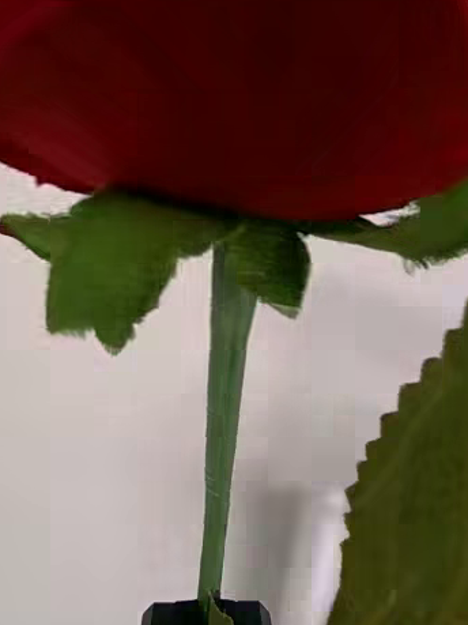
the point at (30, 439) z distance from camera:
261 millimeters
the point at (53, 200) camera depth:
276 millimeters
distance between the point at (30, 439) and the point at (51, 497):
32 millimeters
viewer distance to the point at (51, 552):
258 millimeters
